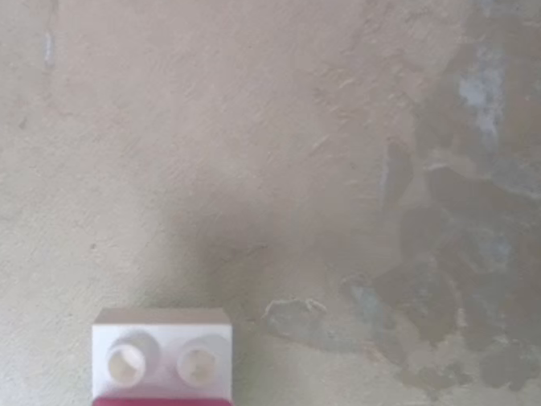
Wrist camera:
Would you say the point at column 382, row 388 lies more than 92 millimetres from where the camera is?
A) No
B) Yes
B) Yes
Would you say the point at column 112, row 365 lies more than 270 millimetres from where the camera is?
A) No
B) Yes
A) No
Would you say the point at column 244, row 30 lies more than 100 millimetres from where the camera is?
A) Yes
B) No
A) Yes
Would you say the point at column 144, row 248 lies more than 91 millimetres from where the camera is?
A) No
B) Yes
B) Yes
Would you say the point at column 456, row 191 lies more than 300 millimetres from where the camera is?
A) No
B) Yes
A) No
Would you say the point at column 252, row 311 lies more than 400 millimetres from where the camera is?
A) Yes
B) No
B) No
Depth to the point at column 197, row 272, please.
A) 179 millimetres
B) 121 millimetres
A) 179 millimetres
